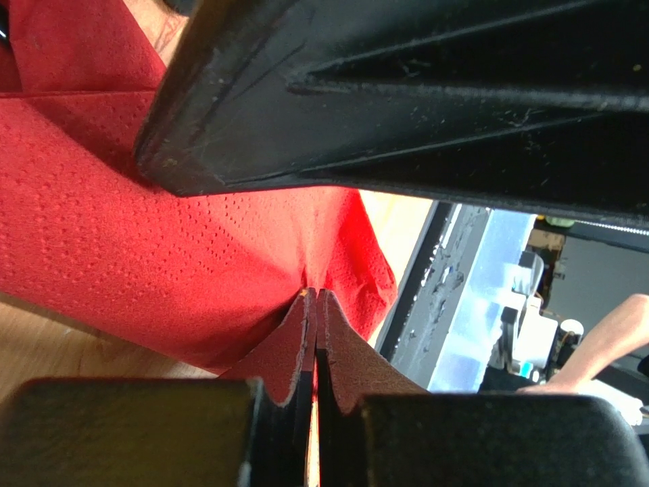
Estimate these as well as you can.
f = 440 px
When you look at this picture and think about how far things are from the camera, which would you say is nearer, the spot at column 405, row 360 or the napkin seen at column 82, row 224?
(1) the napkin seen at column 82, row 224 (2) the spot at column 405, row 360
1
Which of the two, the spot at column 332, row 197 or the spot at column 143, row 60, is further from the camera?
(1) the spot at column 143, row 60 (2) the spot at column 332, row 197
2
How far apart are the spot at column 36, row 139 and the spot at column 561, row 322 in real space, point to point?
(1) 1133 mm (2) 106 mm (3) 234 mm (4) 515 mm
1
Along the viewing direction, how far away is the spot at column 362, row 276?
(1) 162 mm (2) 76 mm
1
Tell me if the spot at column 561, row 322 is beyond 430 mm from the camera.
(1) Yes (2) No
1
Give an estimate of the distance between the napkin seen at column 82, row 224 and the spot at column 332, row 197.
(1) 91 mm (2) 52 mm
1
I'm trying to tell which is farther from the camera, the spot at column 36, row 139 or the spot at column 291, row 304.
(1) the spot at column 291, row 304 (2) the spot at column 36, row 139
1
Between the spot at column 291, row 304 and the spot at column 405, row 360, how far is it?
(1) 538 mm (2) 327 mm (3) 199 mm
3
